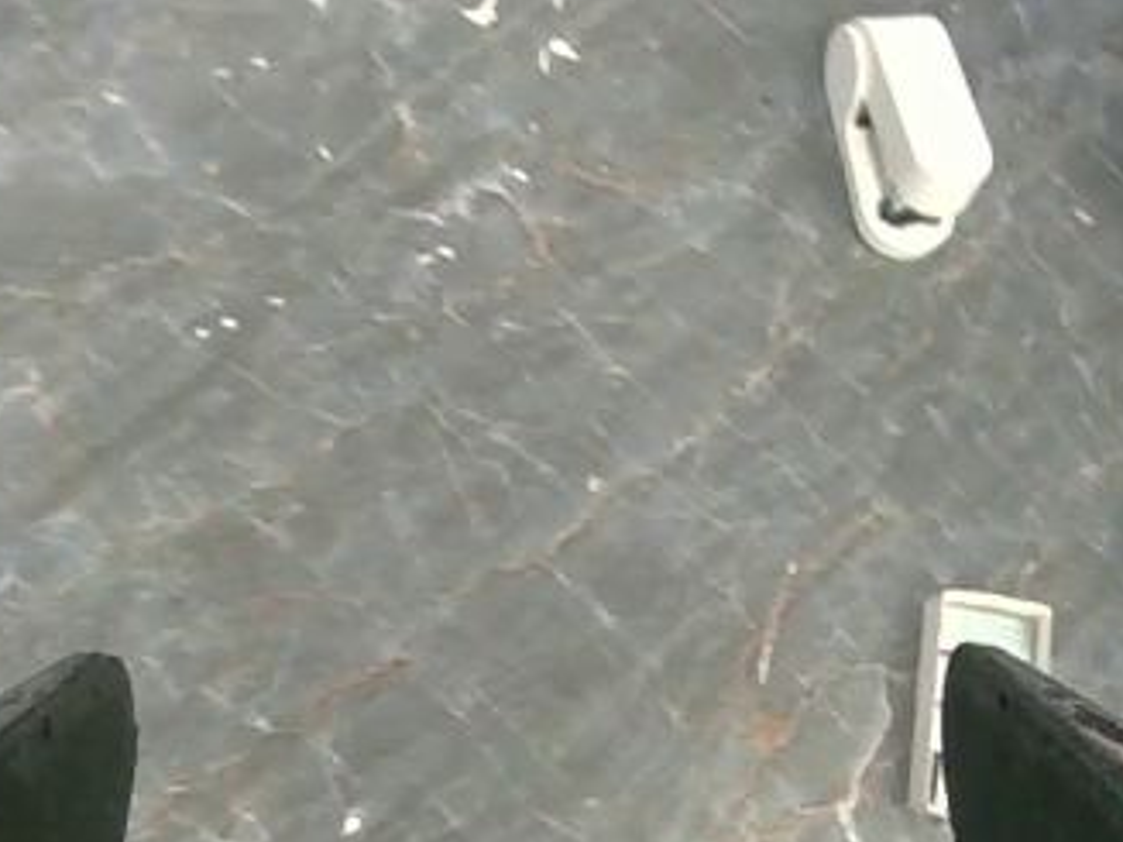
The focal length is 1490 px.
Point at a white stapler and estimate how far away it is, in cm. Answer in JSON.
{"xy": [915, 146], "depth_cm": 38.3}
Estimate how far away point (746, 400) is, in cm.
39.9
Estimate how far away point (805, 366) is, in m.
0.405
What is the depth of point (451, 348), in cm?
39.2
